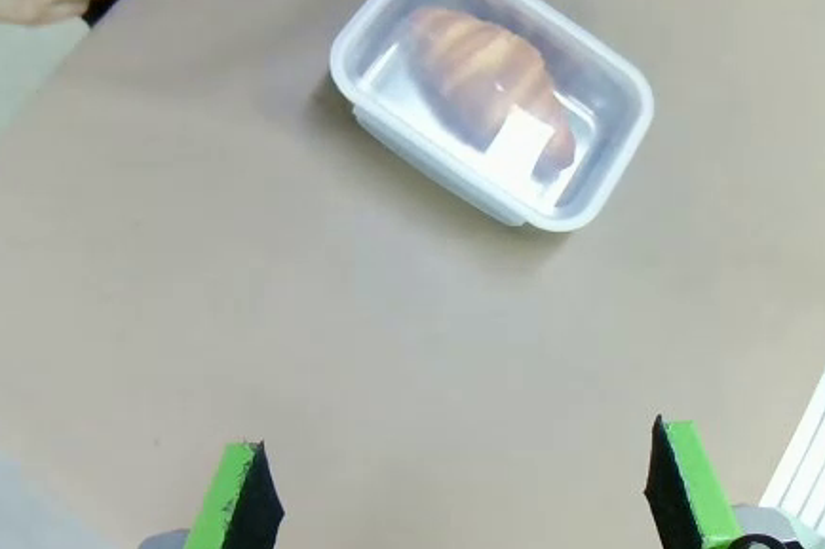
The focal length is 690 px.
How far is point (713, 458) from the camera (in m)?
0.456
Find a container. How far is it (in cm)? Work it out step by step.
Location: (466, 75)
Edge pixels: (363, 5), (619, 179)
Size in the image = sqrt((619 - 363)^2 + (179 - 5)^2) = 310 px
Actual size: about 19.7 cm
Depth = focal length * actual size / size in the image = 690 * 19.7 / 310 = 43.8 cm
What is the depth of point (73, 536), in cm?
114.6
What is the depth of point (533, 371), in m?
0.447
